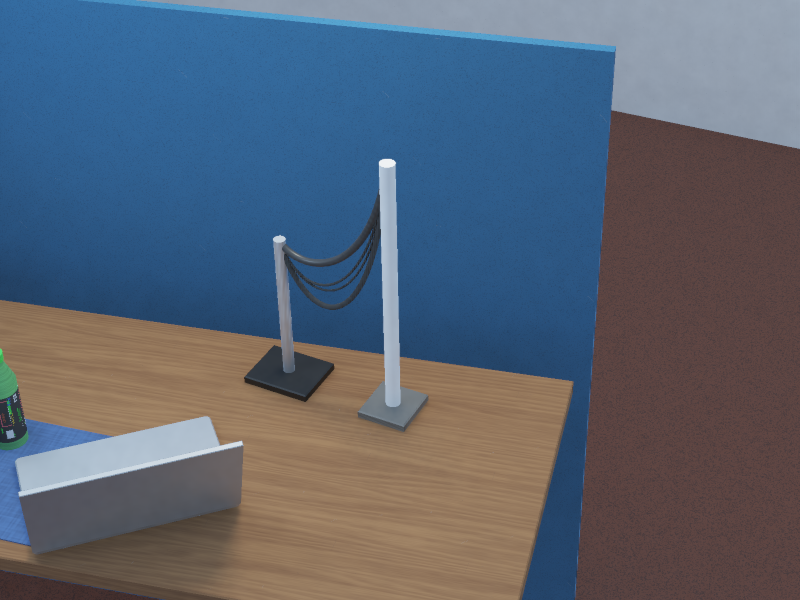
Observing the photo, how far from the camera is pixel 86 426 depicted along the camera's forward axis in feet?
7.850

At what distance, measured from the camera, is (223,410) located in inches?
95.22

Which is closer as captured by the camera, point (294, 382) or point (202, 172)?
point (294, 382)

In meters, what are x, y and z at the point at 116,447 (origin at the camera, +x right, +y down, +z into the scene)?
(-0.435, 0.226, 2.330)

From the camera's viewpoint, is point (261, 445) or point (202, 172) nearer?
point (261, 445)

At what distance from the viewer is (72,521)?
211.1 centimetres

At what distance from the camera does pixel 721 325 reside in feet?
13.375

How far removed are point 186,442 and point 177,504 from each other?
18.3 cm

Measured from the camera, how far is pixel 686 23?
4749 mm

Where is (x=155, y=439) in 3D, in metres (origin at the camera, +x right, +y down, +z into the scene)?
(-0.377, 0.215, 2.343)

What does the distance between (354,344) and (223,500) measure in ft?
2.018

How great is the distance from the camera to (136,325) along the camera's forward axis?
2.605 m

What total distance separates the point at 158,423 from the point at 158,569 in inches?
12.49

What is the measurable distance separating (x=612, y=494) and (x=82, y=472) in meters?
1.614

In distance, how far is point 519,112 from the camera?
239.6 cm

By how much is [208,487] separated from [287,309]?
0.361 m

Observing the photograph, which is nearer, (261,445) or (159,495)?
(159,495)

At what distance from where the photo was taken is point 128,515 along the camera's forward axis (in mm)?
2150

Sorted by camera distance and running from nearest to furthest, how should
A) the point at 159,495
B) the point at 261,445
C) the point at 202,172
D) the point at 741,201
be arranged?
the point at 159,495
the point at 261,445
the point at 202,172
the point at 741,201

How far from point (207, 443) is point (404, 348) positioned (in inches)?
20.43

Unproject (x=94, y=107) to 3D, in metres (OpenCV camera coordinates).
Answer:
(-0.521, -0.328, 2.592)

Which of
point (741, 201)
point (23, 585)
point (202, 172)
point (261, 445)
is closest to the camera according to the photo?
point (261, 445)

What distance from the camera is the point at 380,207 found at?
7.168 ft
